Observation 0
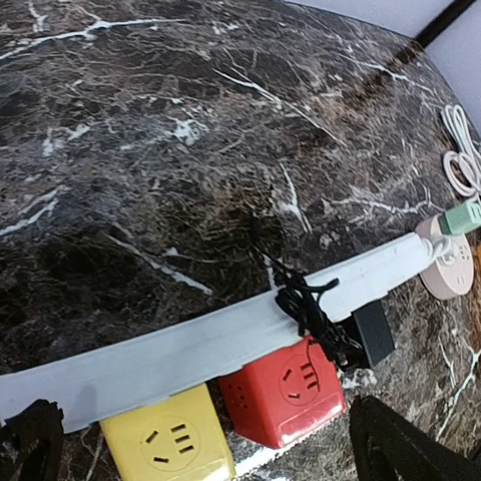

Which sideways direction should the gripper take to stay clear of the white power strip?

right

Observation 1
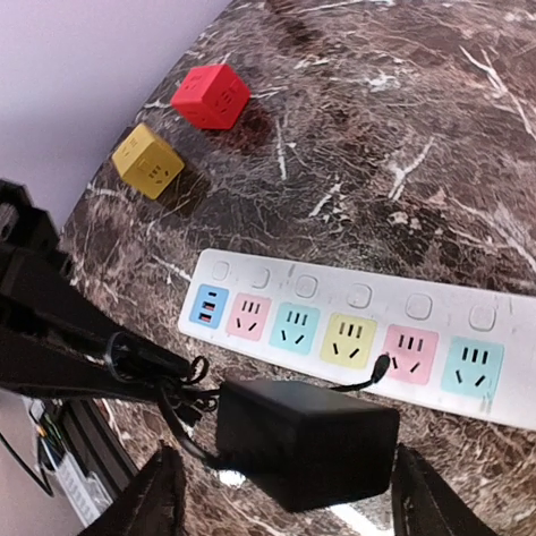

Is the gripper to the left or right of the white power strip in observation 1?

left

